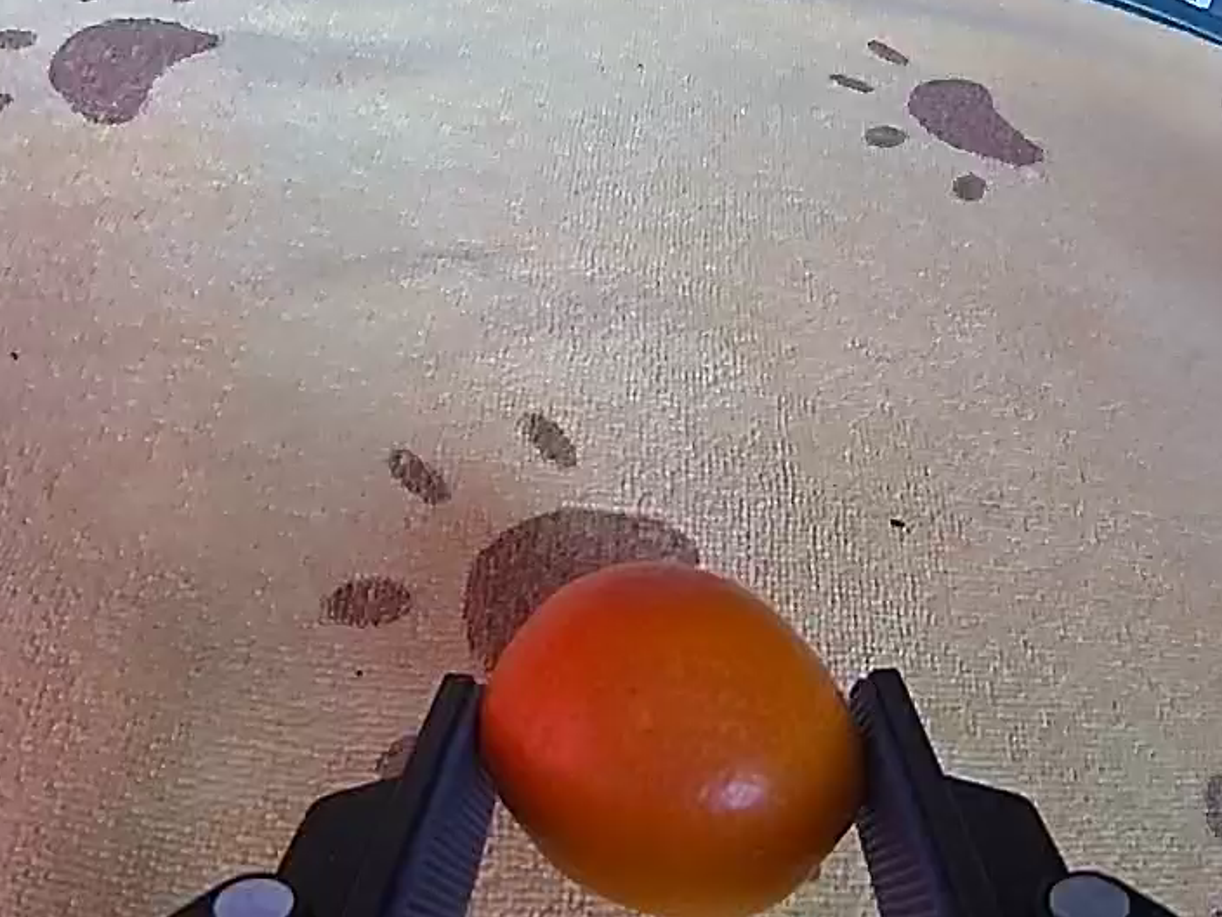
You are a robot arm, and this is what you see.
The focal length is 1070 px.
Query: Before I do anything, I need to know how wide the orange is. Use centimeters. Answer in a sentence.
Result: That'd be about 3.8 cm.
Query: What is the distance between the camera and the paw-print cloth near <96, 311>? Use centimeters. Answer in a sentence.
Result: It's roughly 17.7 cm from the lens.
